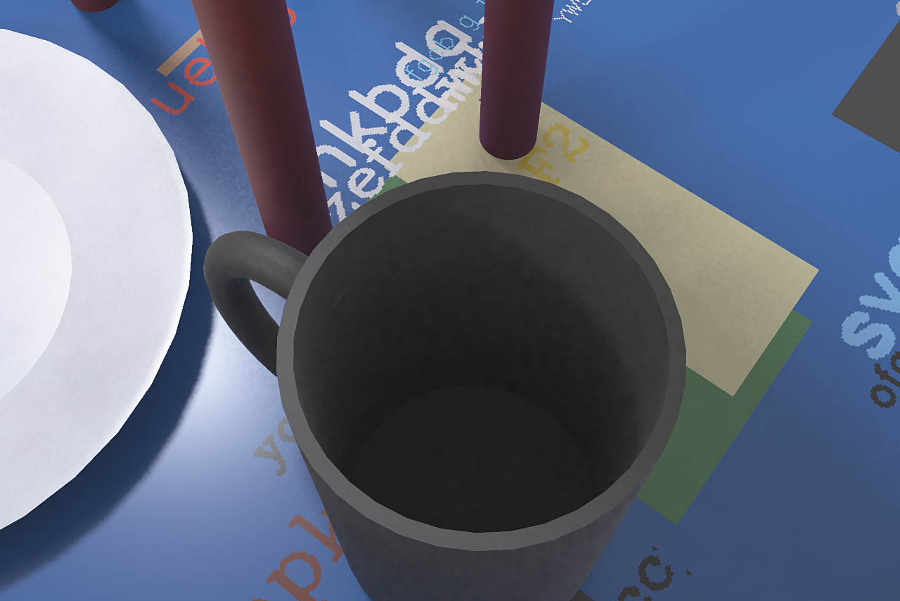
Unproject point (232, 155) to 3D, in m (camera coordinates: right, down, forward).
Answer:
(-0.070, -0.047, 0.342)

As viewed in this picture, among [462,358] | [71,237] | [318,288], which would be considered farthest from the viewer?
[71,237]

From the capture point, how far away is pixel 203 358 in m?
0.312

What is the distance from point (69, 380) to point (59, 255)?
0.045 meters

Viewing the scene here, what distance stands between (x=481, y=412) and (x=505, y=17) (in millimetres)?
109

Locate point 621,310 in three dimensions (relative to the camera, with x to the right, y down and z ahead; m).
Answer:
(0.035, 0.002, 0.217)

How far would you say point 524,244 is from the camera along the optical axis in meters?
0.224

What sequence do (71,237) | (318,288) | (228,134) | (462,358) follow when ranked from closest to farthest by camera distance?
(318,288)
(462,358)
(71,237)
(228,134)

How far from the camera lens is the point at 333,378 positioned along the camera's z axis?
9.34 inches

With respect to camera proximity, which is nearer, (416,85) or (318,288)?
(318,288)

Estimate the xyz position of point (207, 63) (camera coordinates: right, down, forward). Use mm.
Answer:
(-82, -80, 358)

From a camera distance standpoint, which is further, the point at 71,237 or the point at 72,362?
the point at 71,237

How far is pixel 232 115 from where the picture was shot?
0.244 m

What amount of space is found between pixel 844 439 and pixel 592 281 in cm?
12.3

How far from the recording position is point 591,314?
0.232 m

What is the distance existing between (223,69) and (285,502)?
0.409 feet

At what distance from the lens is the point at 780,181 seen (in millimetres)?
338

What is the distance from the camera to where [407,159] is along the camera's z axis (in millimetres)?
341

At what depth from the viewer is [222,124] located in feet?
1.139

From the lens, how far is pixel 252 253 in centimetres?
21.7

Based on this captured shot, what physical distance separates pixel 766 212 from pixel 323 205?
0.463 feet

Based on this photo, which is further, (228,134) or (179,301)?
(228,134)

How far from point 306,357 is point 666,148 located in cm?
17.9
